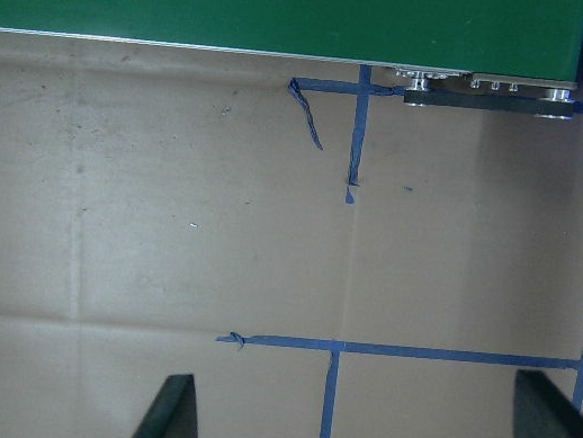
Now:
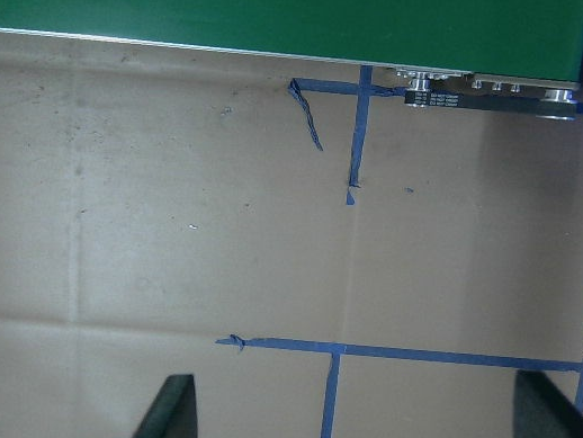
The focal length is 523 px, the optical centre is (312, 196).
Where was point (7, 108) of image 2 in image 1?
[9, 107]
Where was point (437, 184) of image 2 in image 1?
[436, 182]
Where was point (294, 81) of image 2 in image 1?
[294, 81]
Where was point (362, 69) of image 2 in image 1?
[362, 68]
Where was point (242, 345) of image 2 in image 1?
[242, 342]
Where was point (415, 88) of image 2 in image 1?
[414, 87]
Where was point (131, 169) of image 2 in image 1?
[132, 168]
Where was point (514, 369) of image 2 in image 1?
[514, 368]
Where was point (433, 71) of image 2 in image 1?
[433, 71]
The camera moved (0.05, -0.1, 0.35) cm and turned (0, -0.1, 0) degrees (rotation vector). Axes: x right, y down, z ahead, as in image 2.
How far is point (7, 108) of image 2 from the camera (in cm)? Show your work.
Same point in image 1: (9, 107)
Lens distortion: small
With the camera's turn undone = (9, 107) rotated by (0, 0.1, 0) degrees = (10, 107)
Shift in x = 10 - 7 = 3 px, too small to triangulate
Depth ≈ 45.5 cm
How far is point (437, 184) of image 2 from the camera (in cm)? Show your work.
Same point in image 1: (436, 182)
Lens distortion: small
With the camera's turn undone = (436, 182) rotated by (0, 0.1, 0) degrees = (437, 182)
Shift in y = 182 - 184 = -2 px, too small to triangulate
Depth ≈ 46.5 cm
